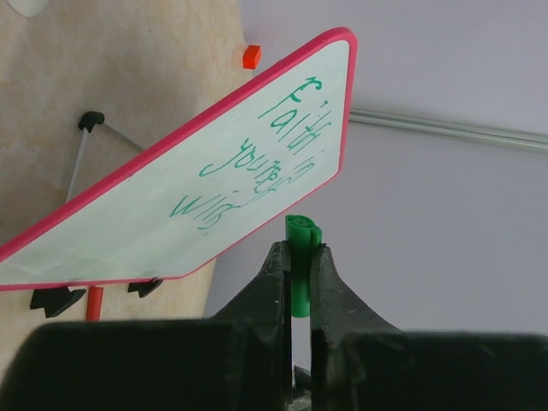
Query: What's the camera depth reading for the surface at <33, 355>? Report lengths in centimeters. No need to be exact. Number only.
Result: 3
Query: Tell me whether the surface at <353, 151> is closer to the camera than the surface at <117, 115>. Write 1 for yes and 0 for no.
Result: 0
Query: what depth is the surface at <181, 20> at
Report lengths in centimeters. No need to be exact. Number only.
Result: 47
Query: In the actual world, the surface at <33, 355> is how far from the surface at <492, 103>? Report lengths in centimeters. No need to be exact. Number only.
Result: 94
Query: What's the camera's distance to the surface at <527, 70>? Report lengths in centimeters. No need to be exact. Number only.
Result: 68
